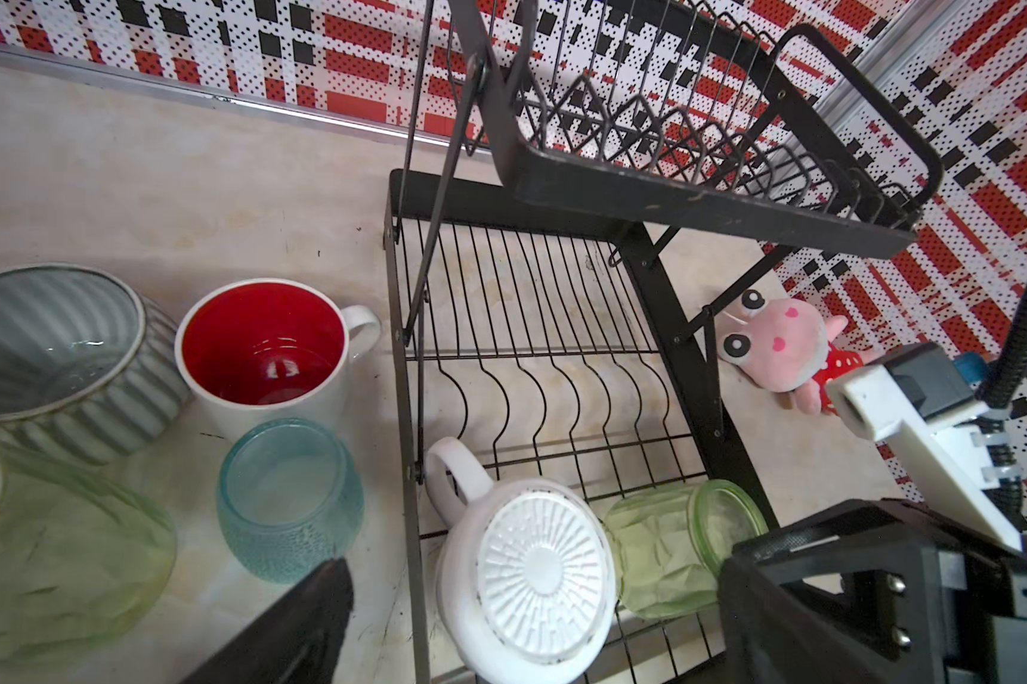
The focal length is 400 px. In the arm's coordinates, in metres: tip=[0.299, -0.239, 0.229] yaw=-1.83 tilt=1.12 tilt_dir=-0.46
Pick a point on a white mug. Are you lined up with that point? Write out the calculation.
White mug: at (529, 575)
Spot straight below the gripper: (411, 623)
Gap right in the image ≈ 0.041 m
Gap up in the image ≈ 0.016 m
Image right, in the arm's axes = (cos(yaw), sin(yaw)) = (cos(-1.83), sin(-1.83)) = (-0.256, -0.967)
Image up, in the arm's axes = (-sin(yaw), cos(yaw)) = (0.967, -0.256)
Move = gap right × image right + gap up × image up = 0.041 × (-0.256, -0.967) + 0.016 × (0.967, -0.256) = (0.005, -0.044) m
New position = tip + move = (0.299, -0.239) + (0.005, -0.044) = (0.304, -0.283) m
Length of the move = √(0.005² + (-0.044)²) = 0.044 m
Lined up (within 0.02 m)? 0.044 ≥ 0.02, so no
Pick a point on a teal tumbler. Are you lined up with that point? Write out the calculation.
Teal tumbler: at (290, 495)
Spot straight below the gripper: (411, 623)
Gap right in the image ≈ -0.074 m
Gap up in the image ≈ 0.045 m
Image right, in the arm's axes = (cos(yaw), sin(yaw)) = (cos(-1.83), sin(-1.83)) = (-0.256, -0.967)
Image up, in the arm's axes = (-sin(yaw), cos(yaw)) = (0.967, -0.256)
Move = gap right × image right + gap up × image up = -0.074 × (-0.256, -0.967) + 0.045 × (0.967, -0.256) = (0.062, 0.060) m
New position = tip + move = (0.299, -0.239) + (0.062, 0.060) = (0.361, -0.179) m
Length of the move = √(0.062² + 0.060²) = 0.086 m
Lined up (within 0.02 m)? 0.086 ≥ 0.02, so no
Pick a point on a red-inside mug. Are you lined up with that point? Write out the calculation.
Red-inside mug: at (263, 346)
Spot straight below the gripper: (411, 623)
Gap right in the image ≈ -0.127 m
Gap up in the image ≈ 0.151 m
Image right, in the arm's axes = (cos(yaw), sin(yaw)) = (cos(-1.83), sin(-1.83)) = (-0.256, -0.967)
Image up, in the arm's axes = (-sin(yaw), cos(yaw)) = (0.967, -0.256)
Move = gap right × image right + gap up × image up = -0.127 × (-0.256, -0.967) + 0.151 × (0.967, -0.256) = (0.179, 0.084) m
New position = tip + move = (0.299, -0.239) + (0.179, 0.084) = (0.478, -0.155) m
Length of the move = √(0.179² + 0.084²) = 0.198 m
Lined up (within 0.02 m)? 0.198 ≥ 0.02, so no
